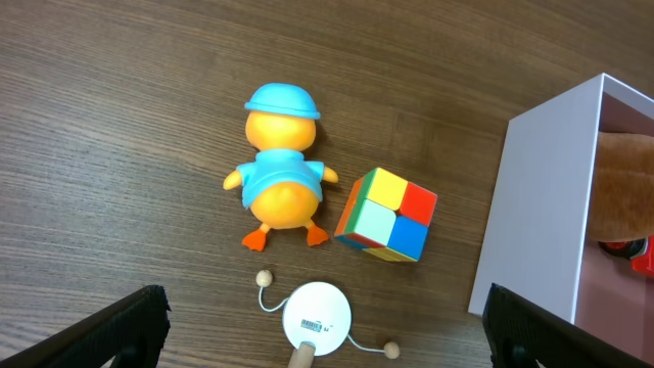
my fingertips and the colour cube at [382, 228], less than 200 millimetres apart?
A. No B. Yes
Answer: B. Yes
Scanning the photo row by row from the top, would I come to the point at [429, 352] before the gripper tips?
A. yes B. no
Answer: B. no
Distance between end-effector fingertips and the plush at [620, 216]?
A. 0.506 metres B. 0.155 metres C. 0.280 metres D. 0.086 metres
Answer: C. 0.280 metres
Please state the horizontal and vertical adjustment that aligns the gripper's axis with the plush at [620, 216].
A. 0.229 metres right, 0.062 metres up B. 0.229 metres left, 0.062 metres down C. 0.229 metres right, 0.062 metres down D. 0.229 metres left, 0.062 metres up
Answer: C. 0.229 metres right, 0.062 metres down
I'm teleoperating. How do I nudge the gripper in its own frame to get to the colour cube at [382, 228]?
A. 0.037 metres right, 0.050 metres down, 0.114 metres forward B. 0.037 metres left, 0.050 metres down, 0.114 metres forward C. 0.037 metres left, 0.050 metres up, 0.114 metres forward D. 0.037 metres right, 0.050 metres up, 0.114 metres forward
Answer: A. 0.037 metres right, 0.050 metres down, 0.114 metres forward
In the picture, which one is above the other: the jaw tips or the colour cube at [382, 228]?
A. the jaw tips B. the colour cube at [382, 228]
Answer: B. the colour cube at [382, 228]
